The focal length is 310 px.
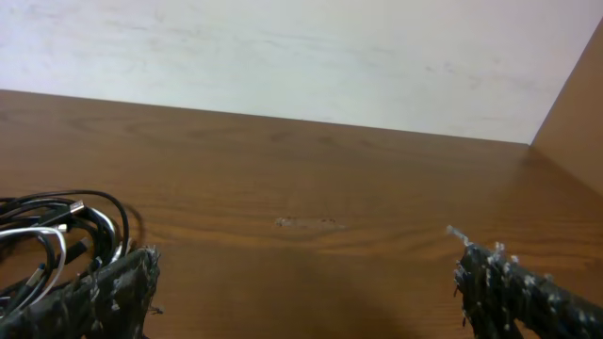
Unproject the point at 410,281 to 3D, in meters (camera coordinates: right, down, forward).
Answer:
(0.113, 0.115, 0.308)

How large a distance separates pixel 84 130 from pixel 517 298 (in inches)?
22.64

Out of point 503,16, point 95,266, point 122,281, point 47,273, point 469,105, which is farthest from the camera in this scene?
point 469,105

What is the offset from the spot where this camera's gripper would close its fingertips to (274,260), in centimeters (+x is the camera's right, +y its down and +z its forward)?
(-2.4, 5.9, 21.5)

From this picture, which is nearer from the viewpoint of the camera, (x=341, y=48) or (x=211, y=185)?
(x=211, y=185)

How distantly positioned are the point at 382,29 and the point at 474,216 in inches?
13.56

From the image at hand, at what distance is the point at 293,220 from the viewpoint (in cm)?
36.3

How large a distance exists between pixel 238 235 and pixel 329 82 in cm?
36.6

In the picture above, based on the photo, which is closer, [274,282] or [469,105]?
[274,282]

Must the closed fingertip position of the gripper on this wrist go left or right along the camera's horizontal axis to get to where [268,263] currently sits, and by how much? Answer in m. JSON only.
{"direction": "left", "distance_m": 0.030}

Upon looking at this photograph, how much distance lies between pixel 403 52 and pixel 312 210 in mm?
360

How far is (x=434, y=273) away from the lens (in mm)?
320

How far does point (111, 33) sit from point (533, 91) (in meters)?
0.80

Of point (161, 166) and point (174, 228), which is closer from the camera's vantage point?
point (174, 228)

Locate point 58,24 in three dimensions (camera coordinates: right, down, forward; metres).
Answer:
(-0.412, -0.246, 0.520)

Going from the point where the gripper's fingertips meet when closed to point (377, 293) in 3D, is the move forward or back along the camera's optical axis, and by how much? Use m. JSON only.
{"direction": "forward", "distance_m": 0.197}

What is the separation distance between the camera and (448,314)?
0.28m

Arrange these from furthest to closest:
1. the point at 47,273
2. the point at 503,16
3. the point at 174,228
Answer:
the point at 503,16 → the point at 174,228 → the point at 47,273

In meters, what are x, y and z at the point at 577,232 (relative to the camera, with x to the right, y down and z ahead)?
(0.378, 0.087, 0.412)

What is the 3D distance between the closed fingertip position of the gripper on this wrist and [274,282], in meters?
0.21

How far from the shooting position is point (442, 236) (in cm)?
37.1

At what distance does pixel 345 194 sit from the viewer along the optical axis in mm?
421

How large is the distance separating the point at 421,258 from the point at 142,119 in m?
0.49

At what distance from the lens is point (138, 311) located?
8.8 centimetres

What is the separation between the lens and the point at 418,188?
456 mm

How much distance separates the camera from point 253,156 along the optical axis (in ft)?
1.57

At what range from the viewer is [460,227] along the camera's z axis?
1.284ft
